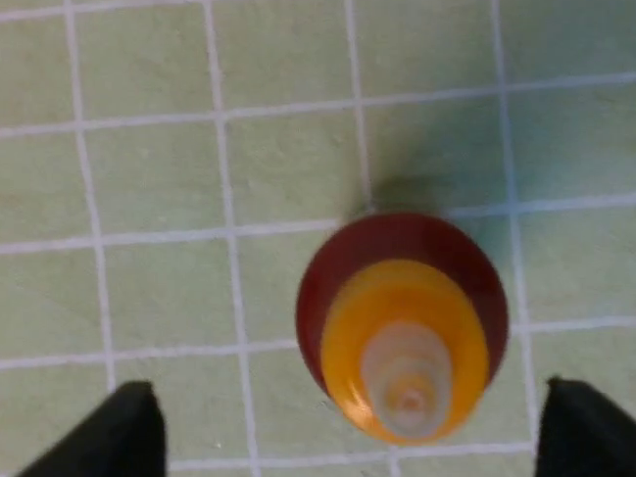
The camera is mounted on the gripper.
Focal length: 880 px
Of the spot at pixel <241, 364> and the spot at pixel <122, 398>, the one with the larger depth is the spot at pixel <241, 364>.
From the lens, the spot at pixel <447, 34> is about 29.8 centimeters away.
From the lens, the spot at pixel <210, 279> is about 30.9 centimeters away.
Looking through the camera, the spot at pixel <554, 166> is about 29.6 centimeters away.
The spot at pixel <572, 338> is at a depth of 29.8 centimeters.
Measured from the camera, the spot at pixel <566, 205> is 29.6 centimeters away.
